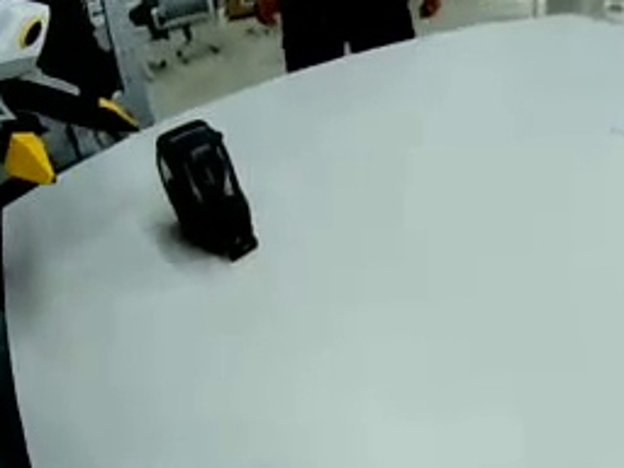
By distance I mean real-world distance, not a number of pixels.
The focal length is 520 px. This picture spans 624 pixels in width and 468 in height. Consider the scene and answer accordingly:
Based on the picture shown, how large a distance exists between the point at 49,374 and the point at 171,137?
0.19 meters

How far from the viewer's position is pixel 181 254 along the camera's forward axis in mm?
376

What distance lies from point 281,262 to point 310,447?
0.14 metres

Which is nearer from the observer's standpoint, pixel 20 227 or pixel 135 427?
pixel 135 427

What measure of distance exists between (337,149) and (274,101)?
177 mm

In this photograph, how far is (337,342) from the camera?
0.28m

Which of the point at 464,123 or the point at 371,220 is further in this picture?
the point at 464,123

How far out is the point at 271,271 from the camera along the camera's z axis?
0.34 metres

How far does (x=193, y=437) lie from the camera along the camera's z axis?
9.52 inches

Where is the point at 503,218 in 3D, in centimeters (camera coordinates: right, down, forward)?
(13.1, -1.2, 33.9)

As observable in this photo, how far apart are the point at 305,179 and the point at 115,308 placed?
18.4cm

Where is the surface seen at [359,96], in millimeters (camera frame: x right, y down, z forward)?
(49, -156, 570)

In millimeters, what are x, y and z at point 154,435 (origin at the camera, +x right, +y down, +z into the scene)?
(-86, 100, 247)

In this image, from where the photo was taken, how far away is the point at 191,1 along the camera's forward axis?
428.4cm

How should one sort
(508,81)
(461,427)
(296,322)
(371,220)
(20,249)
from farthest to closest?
(508,81) > (20,249) > (371,220) > (296,322) > (461,427)

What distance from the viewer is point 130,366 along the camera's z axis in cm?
29.2

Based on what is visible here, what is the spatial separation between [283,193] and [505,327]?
0.712ft

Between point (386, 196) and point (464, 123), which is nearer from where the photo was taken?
point (386, 196)

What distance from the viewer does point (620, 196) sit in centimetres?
33.9

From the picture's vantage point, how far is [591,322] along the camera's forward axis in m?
0.25

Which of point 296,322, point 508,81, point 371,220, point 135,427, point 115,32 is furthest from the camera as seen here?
point 115,32

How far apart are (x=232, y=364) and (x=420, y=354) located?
0.338 feet

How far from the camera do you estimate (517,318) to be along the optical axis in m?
0.26
